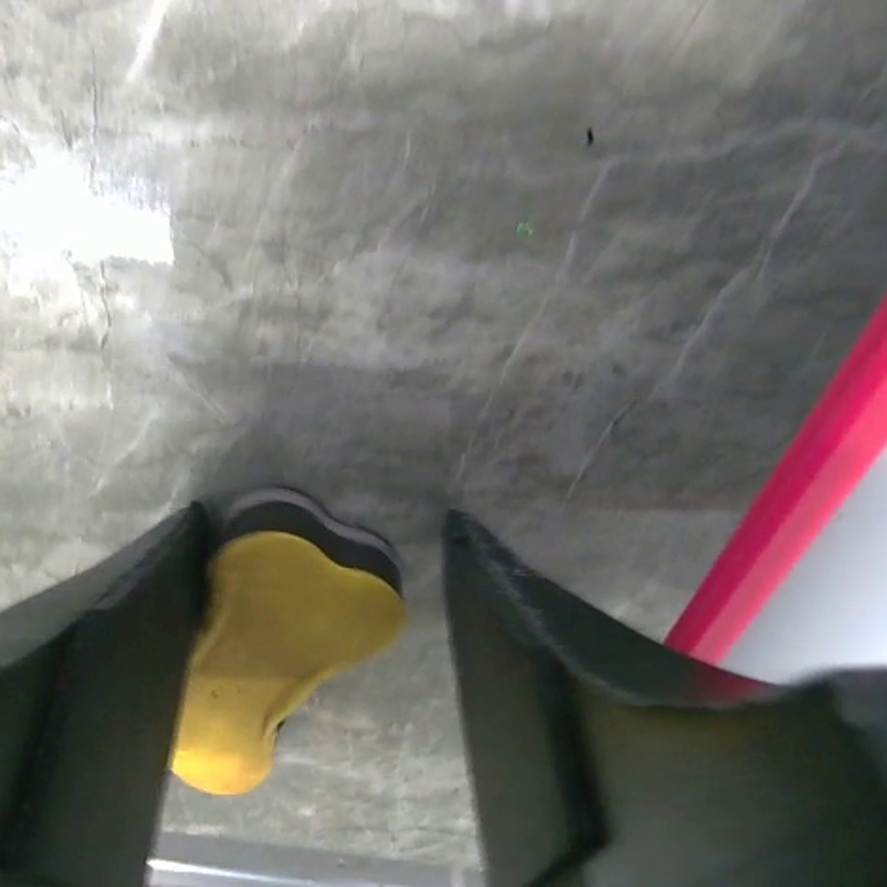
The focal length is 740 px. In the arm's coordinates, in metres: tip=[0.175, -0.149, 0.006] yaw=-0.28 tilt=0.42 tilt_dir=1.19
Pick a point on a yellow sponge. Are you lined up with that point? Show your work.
Yellow sponge: at (306, 602)
Where the gripper would land: (322, 526)
Offset right in the image ≈ -0.003 m
Offset up in the image ≈ -0.007 m
Image right, in the arm's axes = (cos(yaw), sin(yaw)) = (cos(-0.28), sin(-0.28)) = (0.961, -0.276)
Image up, in the arm's axes = (-sin(yaw), cos(yaw)) = (0.276, 0.961)
Move = offset right · image right + offset up · image up = -0.003 · (0.961, -0.276) + (-0.007) · (0.276, 0.961) = (-0.005, -0.006) m
Target = tip + move = (0.175, -0.149) + (-0.005, -0.006) = (0.170, -0.155) m
Length of the move = √((-0.005)² + (-0.006)²) = 0.008 m
Lined up (within 0.02 m)? 0.008 < 0.02, so yes
